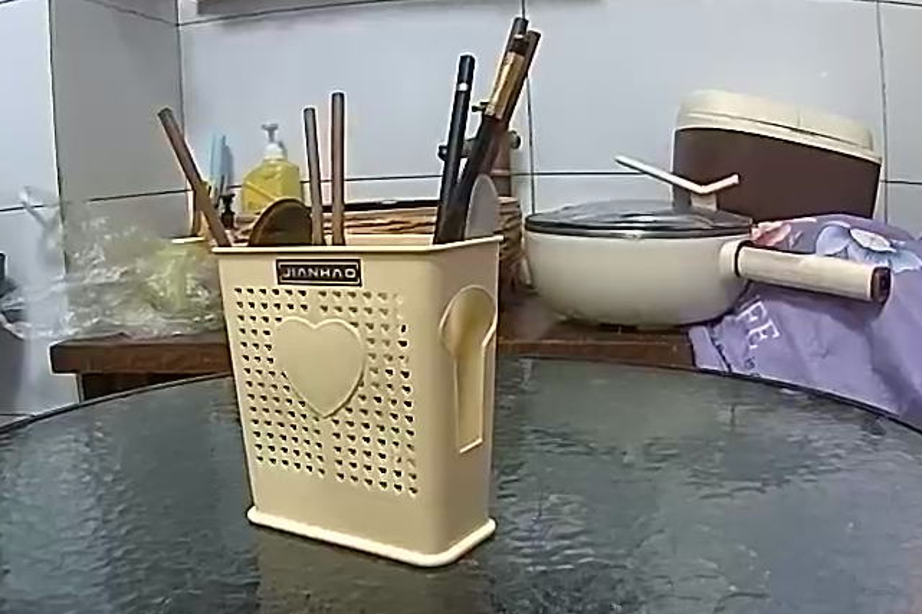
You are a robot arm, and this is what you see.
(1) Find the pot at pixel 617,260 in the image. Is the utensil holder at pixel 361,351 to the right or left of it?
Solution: left
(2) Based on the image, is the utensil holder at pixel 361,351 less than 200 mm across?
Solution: yep
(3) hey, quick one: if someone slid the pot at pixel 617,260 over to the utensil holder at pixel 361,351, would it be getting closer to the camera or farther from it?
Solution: closer
